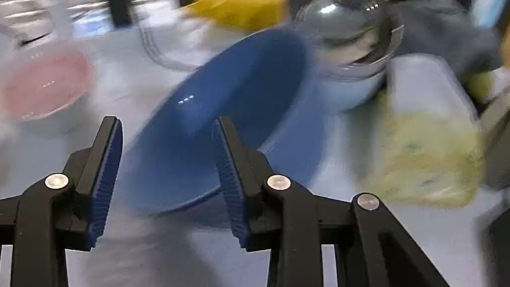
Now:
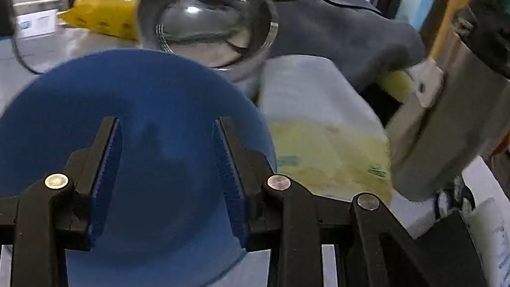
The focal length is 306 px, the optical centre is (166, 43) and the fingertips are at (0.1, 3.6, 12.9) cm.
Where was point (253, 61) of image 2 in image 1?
[382, 59]
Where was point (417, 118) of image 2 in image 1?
[504, 114]
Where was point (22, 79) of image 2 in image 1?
[147, 69]
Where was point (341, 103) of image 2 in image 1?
[449, 99]
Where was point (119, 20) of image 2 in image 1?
[246, 13]
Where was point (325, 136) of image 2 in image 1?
[437, 127]
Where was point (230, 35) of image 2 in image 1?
[361, 34]
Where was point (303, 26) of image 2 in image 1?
[409, 27]
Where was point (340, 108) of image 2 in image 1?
[448, 103]
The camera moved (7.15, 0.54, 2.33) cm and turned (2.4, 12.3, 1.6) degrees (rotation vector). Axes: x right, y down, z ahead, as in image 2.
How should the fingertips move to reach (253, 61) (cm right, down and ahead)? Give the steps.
Match in image 1: (382, 59)
Lens distortion: too large to triangulate
Depth ≈ 22.3 cm
Right of the camera ≈ 6.5 cm
Down from the camera ≈ 1.3 cm
From the fingertips = (right, down, depth) - fingertips = (6.5, 1.3, 22.3) - (0.1, 3.6, 12.9) = (6.4, -2.3, 9.4) cm
Between the fingers? no
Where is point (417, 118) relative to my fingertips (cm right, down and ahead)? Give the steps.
Match in image 1: (504, 114)
Lens distortion: too large to triangulate
Depth ≈ 15.9 cm
Right of the camera ≈ 17.9 cm
Down from the camera ≈ 5.3 cm
From the fingertips = (right, down, depth) - fingertips = (17.9, 5.3, 15.9) - (0.1, 3.6, 12.9) = (17.8, 1.7, 3.0) cm
Between the fingers? no
